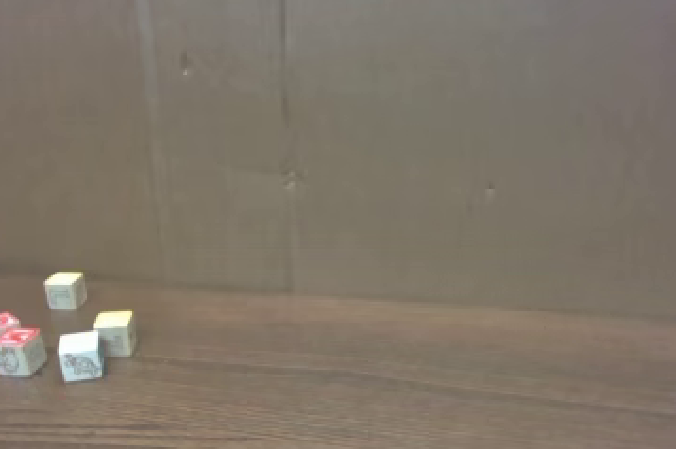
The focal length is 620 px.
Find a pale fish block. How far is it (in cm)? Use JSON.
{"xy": [19, 348], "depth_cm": 49.5}
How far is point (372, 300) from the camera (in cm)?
63.2
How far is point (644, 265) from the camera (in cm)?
55.8
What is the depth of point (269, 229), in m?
0.63
